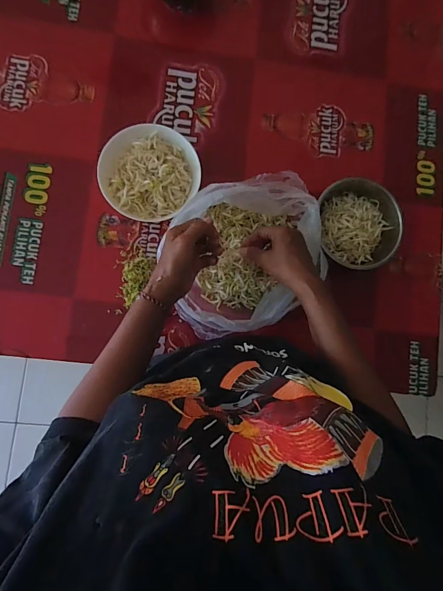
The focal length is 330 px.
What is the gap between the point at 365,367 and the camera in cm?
36.1

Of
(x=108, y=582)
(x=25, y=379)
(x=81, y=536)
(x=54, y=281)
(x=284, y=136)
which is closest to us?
(x=108, y=582)

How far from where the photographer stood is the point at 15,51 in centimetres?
51.6

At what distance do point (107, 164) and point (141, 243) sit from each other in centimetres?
12.2

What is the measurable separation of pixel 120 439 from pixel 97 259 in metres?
0.331

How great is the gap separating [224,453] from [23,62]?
641 millimetres

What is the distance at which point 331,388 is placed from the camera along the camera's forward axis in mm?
291

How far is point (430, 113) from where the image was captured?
0.584 metres

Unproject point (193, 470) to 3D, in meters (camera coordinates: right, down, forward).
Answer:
(-0.018, 0.112, 0.220)

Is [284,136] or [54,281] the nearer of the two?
[54,281]

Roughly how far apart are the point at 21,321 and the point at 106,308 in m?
0.122

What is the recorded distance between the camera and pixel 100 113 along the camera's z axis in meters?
0.527

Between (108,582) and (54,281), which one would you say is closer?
(108,582)

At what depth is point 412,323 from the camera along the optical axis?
1.827 ft

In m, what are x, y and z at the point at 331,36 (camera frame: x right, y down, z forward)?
(0.198, -0.467, 0.581)

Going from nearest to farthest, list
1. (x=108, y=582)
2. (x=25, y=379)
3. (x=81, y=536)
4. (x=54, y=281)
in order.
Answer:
(x=108, y=582) < (x=81, y=536) < (x=54, y=281) < (x=25, y=379)

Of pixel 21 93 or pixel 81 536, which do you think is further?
pixel 21 93

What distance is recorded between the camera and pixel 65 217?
0.509 meters

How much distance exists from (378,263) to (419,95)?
1.128 feet

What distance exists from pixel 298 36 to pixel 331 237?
1.235ft

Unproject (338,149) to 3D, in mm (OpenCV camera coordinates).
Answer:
(201, -252, 562)

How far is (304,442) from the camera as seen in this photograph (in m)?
0.238

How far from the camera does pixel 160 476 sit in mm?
218
